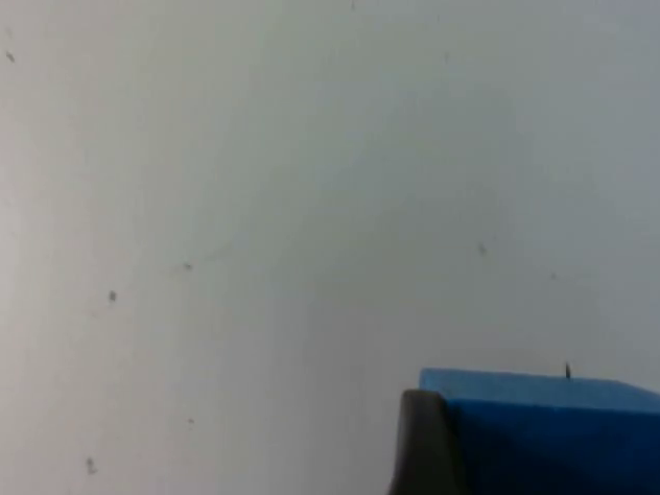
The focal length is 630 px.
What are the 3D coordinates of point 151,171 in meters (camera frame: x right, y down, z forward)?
(-0.072, -0.031, 0.260)

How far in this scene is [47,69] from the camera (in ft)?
0.89

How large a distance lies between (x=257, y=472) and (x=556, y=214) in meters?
0.15

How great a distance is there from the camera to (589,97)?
0.24 meters

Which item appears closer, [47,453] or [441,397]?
[441,397]

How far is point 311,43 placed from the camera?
255mm

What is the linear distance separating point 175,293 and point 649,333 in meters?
0.18

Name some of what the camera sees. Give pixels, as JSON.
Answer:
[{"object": "blue cube", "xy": [550, 437]}]

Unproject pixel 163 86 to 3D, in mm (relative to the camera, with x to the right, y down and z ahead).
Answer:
(-68, -66, 263)

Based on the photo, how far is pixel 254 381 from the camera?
0.24m

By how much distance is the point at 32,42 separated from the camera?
274 mm

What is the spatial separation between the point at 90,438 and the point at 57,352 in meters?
0.04

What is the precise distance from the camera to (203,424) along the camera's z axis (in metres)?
0.24

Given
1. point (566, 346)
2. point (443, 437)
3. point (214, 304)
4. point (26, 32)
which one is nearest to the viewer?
point (443, 437)

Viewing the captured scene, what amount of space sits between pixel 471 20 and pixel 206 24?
105 mm

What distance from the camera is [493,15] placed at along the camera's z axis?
0.802 feet

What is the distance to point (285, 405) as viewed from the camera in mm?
241

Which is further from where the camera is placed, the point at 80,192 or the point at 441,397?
the point at 80,192
